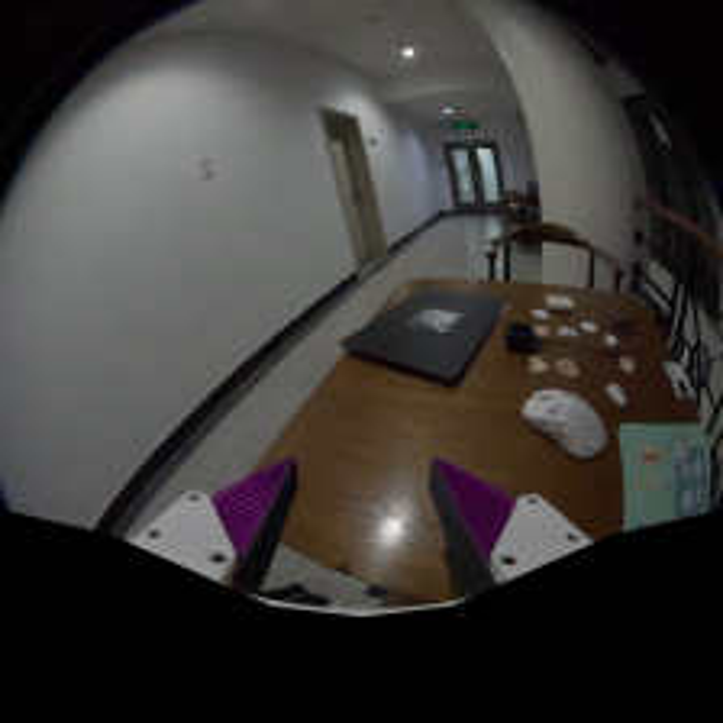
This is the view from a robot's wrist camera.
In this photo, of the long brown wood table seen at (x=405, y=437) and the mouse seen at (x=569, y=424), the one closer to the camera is the mouse.
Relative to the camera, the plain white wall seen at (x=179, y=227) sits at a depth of 4.2 feet.
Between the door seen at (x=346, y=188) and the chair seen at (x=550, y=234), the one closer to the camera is the chair.
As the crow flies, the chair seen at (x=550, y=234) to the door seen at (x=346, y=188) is 9.3 feet.
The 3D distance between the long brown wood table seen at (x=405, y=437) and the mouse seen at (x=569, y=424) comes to 0.7 feet.
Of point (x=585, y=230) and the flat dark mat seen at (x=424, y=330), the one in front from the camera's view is the flat dark mat seen at (x=424, y=330).
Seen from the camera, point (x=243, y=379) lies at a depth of 6.7 feet.
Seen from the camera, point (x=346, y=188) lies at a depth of 10.3 feet.
